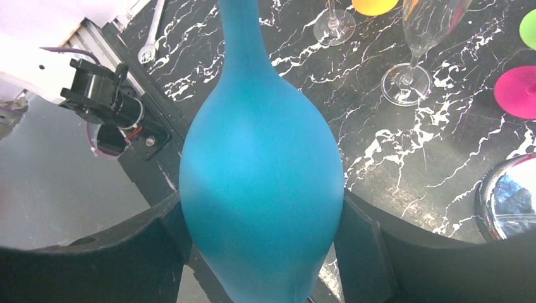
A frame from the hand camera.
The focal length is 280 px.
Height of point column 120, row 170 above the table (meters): 0.000
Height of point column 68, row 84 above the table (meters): 0.156
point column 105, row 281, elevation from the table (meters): 0.355
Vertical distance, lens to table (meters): 0.408
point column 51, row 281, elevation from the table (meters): 0.370
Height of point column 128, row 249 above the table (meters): 0.347
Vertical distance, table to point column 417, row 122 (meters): 0.000
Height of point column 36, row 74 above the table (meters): 0.188
